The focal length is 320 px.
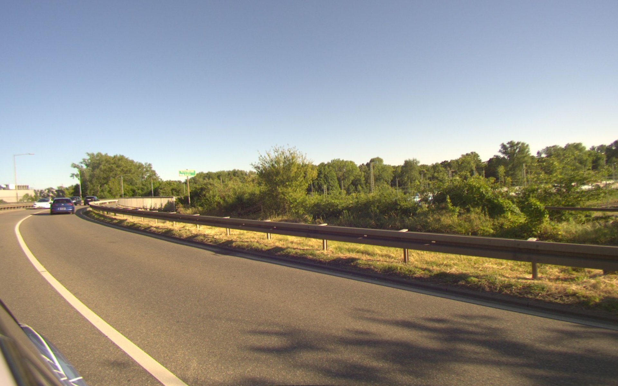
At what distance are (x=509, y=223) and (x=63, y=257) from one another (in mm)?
11267

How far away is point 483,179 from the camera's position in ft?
32.0

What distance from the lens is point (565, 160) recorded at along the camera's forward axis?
359 inches

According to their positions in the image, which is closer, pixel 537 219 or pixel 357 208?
pixel 537 219

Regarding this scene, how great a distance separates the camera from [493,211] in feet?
29.7

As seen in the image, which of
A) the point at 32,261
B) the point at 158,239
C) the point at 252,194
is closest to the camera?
the point at 32,261

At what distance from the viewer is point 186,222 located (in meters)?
11.3

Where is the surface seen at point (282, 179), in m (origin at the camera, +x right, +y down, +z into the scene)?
(-0.92, -0.52, 13.78)

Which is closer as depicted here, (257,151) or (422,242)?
(422,242)

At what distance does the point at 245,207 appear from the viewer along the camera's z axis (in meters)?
15.8

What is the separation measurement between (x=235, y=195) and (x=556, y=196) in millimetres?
13830

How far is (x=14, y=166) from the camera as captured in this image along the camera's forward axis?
51.6 m

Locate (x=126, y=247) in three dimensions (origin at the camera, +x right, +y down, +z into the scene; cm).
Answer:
(-527, 159, 949)

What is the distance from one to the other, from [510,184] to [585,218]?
2056 millimetres

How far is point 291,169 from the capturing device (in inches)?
528

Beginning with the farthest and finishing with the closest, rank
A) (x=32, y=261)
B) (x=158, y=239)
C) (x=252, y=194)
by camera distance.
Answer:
(x=252, y=194) > (x=158, y=239) > (x=32, y=261)

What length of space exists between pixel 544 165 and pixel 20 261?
46.2ft

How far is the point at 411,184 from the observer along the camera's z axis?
11.2 metres

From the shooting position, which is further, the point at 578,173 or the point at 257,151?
the point at 257,151

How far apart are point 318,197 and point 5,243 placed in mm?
11465

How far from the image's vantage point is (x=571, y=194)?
897 centimetres

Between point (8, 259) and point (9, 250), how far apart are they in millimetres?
1799

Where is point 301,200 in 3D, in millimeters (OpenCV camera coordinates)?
(-110, 340, 13704)
